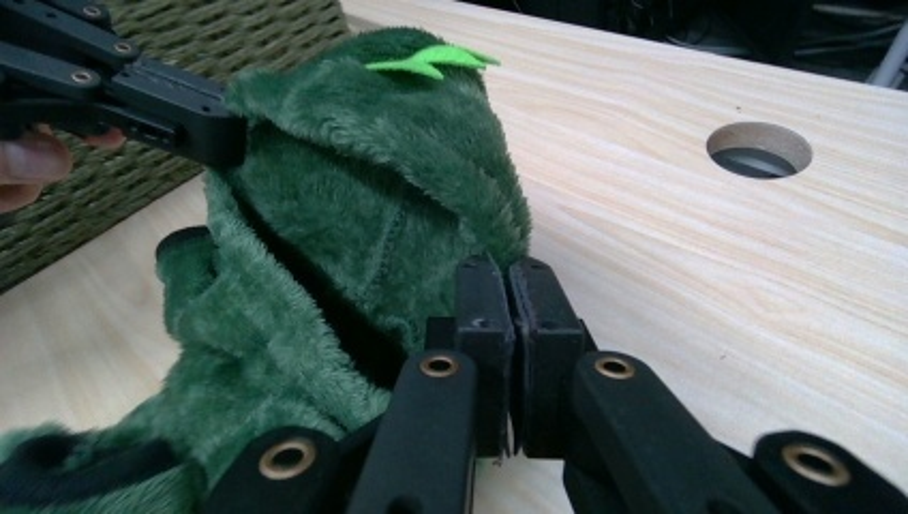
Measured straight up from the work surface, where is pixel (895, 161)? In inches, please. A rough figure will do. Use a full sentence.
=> Measured up from the work surface, pixel (895, 161) is at 0 in.
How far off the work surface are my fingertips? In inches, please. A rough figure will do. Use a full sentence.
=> The fingertips are 3 in off the work surface.
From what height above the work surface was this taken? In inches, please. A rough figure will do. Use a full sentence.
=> The lens's height over the work surface is 7 in.
